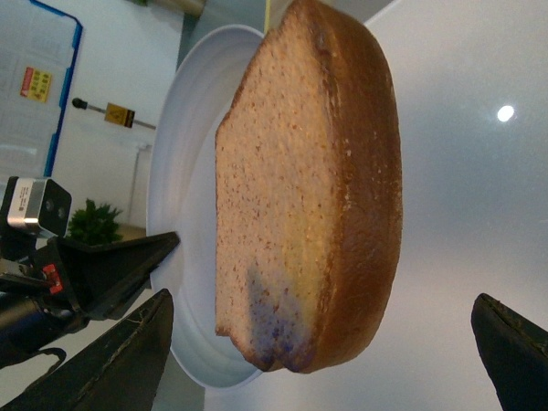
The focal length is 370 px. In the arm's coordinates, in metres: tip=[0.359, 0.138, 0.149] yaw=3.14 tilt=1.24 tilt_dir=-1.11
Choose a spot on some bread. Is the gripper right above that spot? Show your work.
Bread: at (309, 168)
Spot straight below the gripper: (321, 305)
Offset right in the picture ~ 0.014 m (measured parallel to the ground, though from here the point appears left of the landing spot)
Offset up in the picture ~ 0.030 m
Picture right, in the arm's axes = (cos(yaw), sin(yaw)) = (cos(3.14), sin(3.14)) = (-1.000, 0.002)
Picture up, in the arm's axes = (-sin(yaw), cos(yaw)) = (-0.002, -1.000)
Move = offset right * picture right + offset up * picture up = 0.014 * (-1.000, 0.002) + 0.030 * (-0.002, -1.000) = (-0.014, -0.030) m
Goal = tip + move = (0.359, 0.138) + (-0.014, -0.030) = (0.345, 0.108) m
Length of the move = sqrt((-0.014)**2 + (-0.030)**2) = 0.033 m
Lined up (within 0.02 m)? 0.033 >= 0.02, so no
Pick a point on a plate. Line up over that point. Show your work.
Plate: at (181, 184)
Spot straight below the gripper: (321, 305)
Offset right in the picture ~ -0.179 m
Offset up in the picture ~ 0.139 m
Picture right, in the arm's axes = (cos(yaw), sin(yaw)) = (cos(3.14), sin(3.14)) = (-1.000, 0.002)
Picture up, in the arm's axes = (-sin(yaw), cos(yaw)) = (-0.002, -1.000)
Move = offset right * picture right + offset up * picture up = -0.179 * (-1.000, 0.002) + 0.139 * (-0.002, -1.000) = (0.179, -0.139) m
Goal = tip + move = (0.359, 0.138) + (0.179, -0.139) = (0.538, -0.001) m
Length of the move = sqrt(0.179**2 + (-0.139)**2) = 0.227 m
Lined up before the move (within 0.02 m)? 0.227 >= 0.02, so no
